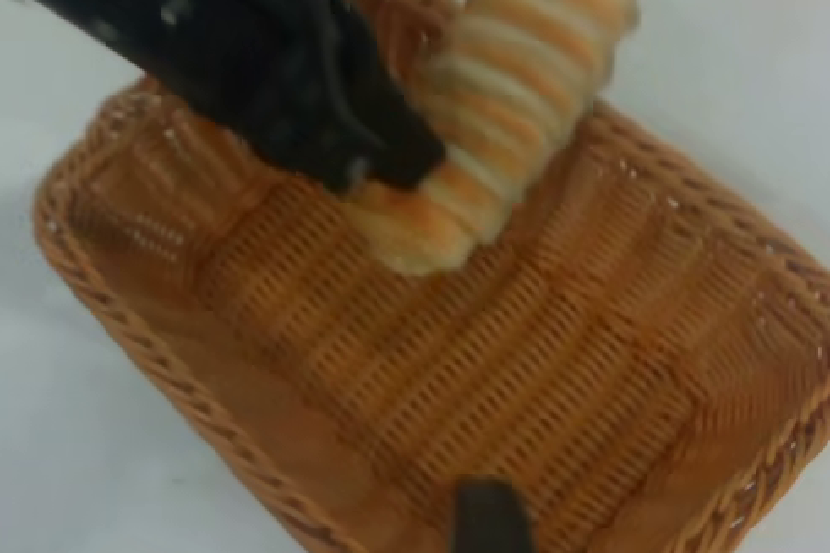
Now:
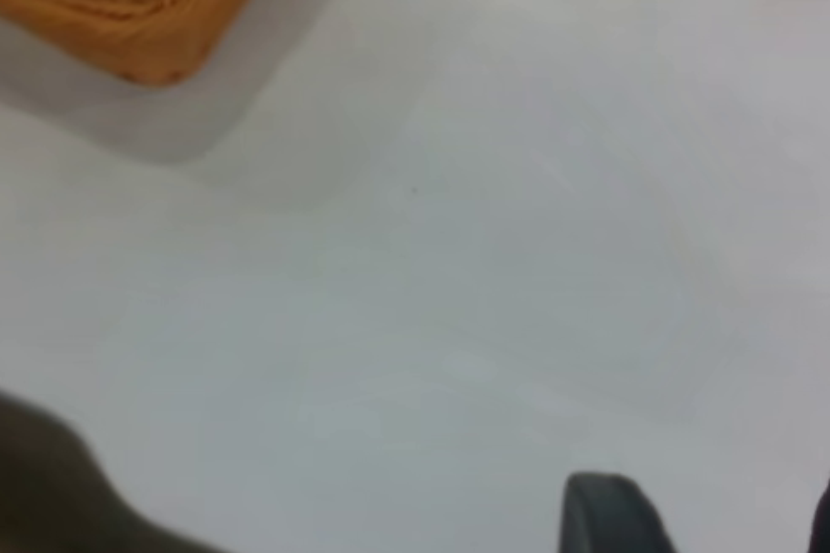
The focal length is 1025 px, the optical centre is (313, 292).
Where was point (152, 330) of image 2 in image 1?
out of view
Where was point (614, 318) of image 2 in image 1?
out of view
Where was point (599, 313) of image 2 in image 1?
out of view
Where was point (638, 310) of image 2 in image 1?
out of view
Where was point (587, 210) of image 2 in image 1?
out of view
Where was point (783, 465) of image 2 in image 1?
out of view
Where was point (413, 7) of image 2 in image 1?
out of view
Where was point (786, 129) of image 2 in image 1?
out of view
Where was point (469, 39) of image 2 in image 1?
out of view
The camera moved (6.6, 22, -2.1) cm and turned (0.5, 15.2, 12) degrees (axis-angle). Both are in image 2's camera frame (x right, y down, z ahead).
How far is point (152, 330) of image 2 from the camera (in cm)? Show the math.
Match in image 1: out of view, so can't triangulate
Depth by eye ≈ 42.5 cm
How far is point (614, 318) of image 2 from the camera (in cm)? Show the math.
Match in image 1: out of view, so can't triangulate
Depth by eye ≈ 43.4 cm
